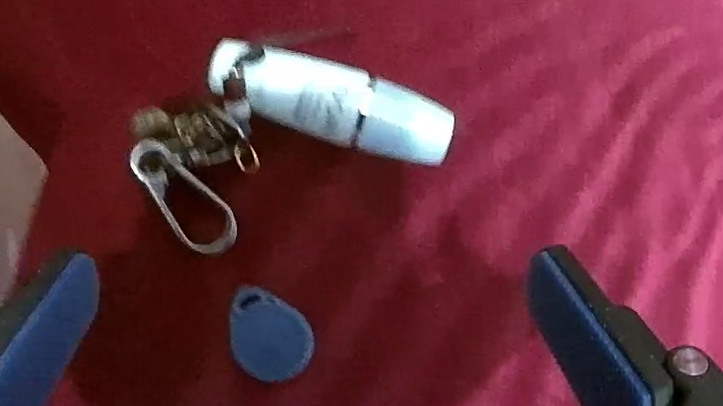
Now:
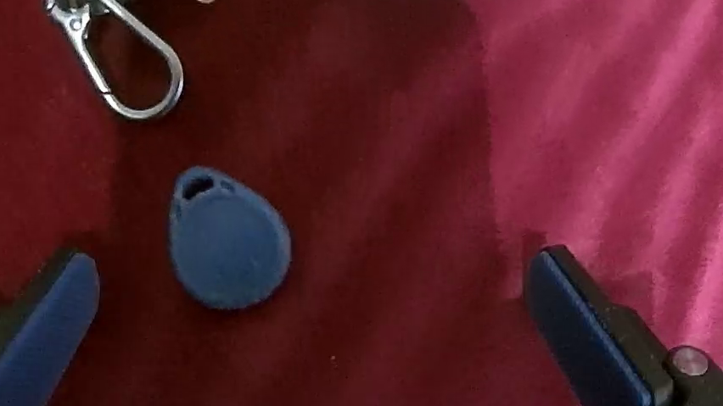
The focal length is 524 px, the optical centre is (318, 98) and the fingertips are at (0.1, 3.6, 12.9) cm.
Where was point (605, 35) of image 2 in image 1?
[536, 182]
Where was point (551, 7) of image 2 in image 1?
[496, 164]
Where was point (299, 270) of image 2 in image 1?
[318, 354]
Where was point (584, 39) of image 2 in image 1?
[519, 187]
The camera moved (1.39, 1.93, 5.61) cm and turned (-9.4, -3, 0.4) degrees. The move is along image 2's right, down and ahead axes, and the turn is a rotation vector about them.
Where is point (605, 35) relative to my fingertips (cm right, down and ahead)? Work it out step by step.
Same point in image 1: (536, 182)
Lens distortion: too large to triangulate
Depth ≈ 13.5 cm
Right of the camera ≈ 8.4 cm
Down from the camera ≈ -1.8 cm
Offset = (right, down, depth) - fingertips = (8.4, -1.8, 13.5) - (0.1, 3.6, 12.9) = (8.3, -5.4, 0.6) cm
Between the fingers? no
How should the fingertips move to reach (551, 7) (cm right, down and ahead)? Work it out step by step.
Same point in image 1: (496, 164)
Lens distortion: too large to triangulate
Depth ≈ 13.7 cm
Right of the camera ≈ 6.6 cm
Down from the camera ≈ -2.6 cm
Offset = (right, down, depth) - fingertips = (6.6, -2.6, 13.7) - (0.1, 3.6, 12.9) = (6.5, -6.2, 0.8) cm
Between the fingers? no
